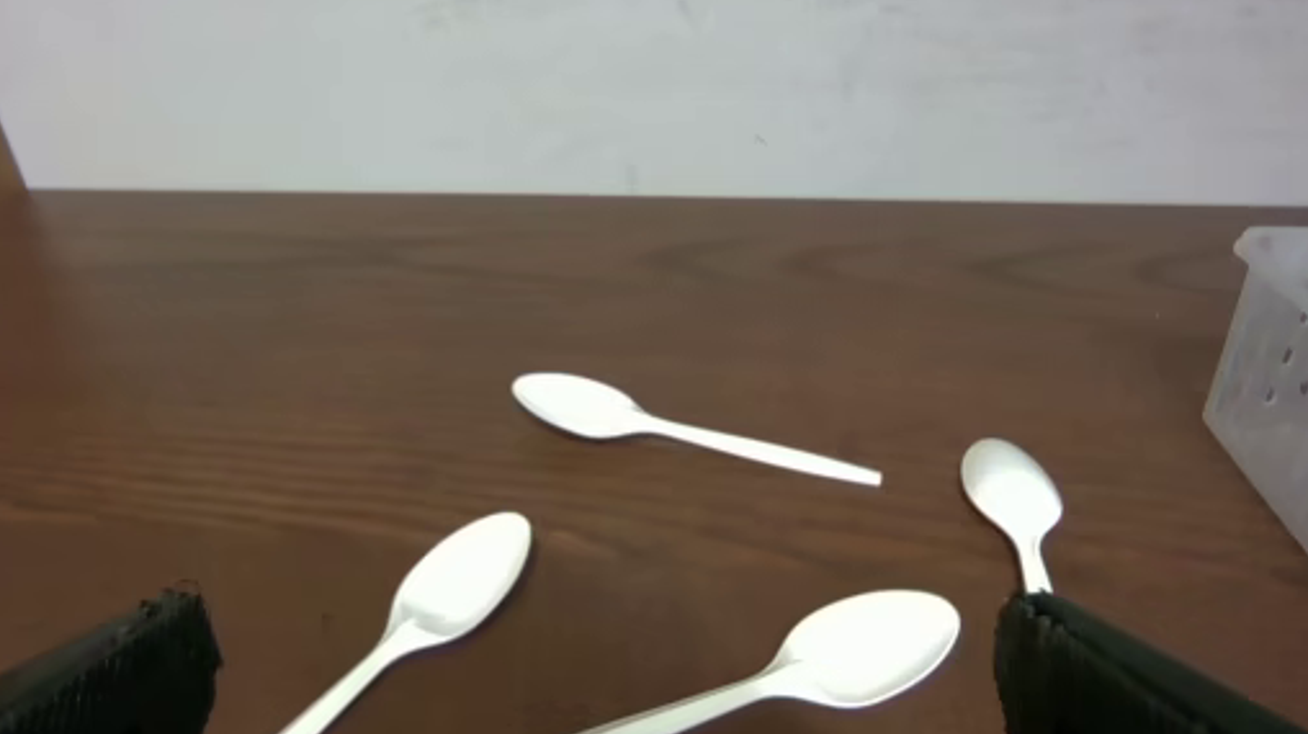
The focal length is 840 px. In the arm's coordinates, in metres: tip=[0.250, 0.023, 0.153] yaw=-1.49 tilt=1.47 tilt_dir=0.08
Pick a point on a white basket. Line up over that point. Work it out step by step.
White basket: at (1306, 415)
Spot straight below the gripper: below the image
Error right in the image ≈ 0.259 m
Error up in the image ≈ 0.181 m
Image right, in the arm's axes = (cos(yaw), sin(yaw)) = (cos(-1.49), sin(-1.49)) = (0.081, -0.997)
Image up, in the arm's axes = (-sin(yaw), cos(yaw)) = (0.997, 0.081)
Move = error right × image right + error up × image up = 0.259 × (0.081, -0.997) + 0.181 × (0.997, 0.081) = (0.201, -0.244) m
Goal = tip + move = (0.250, 0.023) + (0.201, -0.244) = (0.451, -0.221) m
Distance to move = √(0.201² + (-0.244)²) = 0.316 m
Lined up before the move (within 0.02 m)? 0.316 ≥ 0.02, so no
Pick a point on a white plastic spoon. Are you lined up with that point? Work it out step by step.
White plastic spoon: at (874, 639)
Spot straight below the gripper: below the image
Error right in the image ≈ 0.090 m
Error up in the image ≈ 0.118 m
Image right, in the arm's axes = (cos(yaw), sin(yaw)) = (cos(-1.49), sin(-1.49)) = (0.081, -0.997)
Image up, in the arm's axes = (-sin(yaw), cos(yaw)) = (0.997, 0.081)
Move = error right × image right + error up × image up = 0.090 × (0.081, -0.997) + 0.118 × (0.997, 0.081) = (0.125, -0.080) m
Goal = tip + move = (0.250, 0.023) + (0.125, -0.080) = (0.375, -0.057) m
Distance to move = √(0.125² + (-0.080)²) = 0.148 m
Lined up (within 0.02 m)? 0.148 ≥ 0.02, so no
